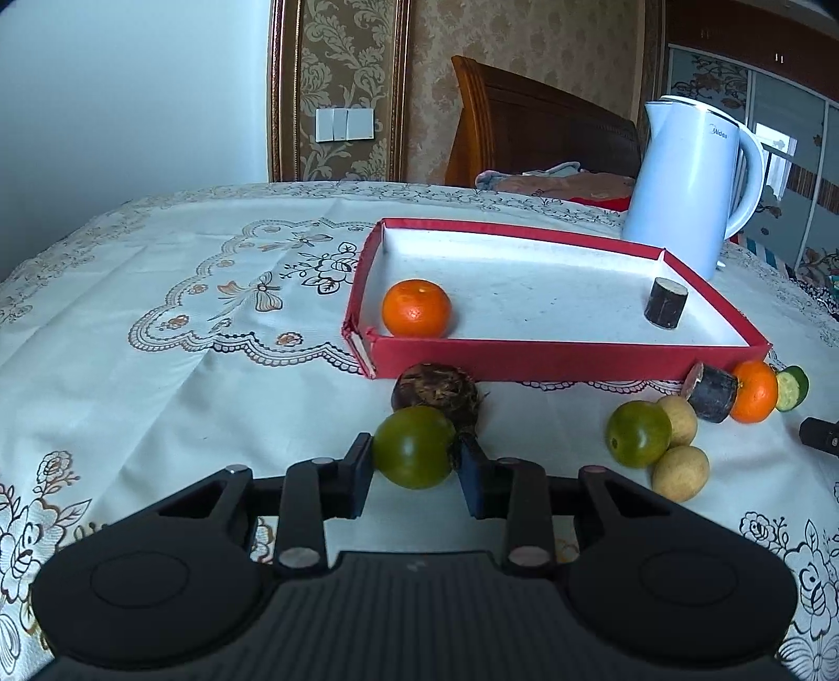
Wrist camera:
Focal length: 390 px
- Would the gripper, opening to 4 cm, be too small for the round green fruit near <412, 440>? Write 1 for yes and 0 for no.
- 0
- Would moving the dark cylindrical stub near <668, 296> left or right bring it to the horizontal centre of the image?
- left
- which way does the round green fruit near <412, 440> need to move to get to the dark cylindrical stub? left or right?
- right
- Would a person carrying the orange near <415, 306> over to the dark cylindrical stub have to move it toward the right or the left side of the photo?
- right
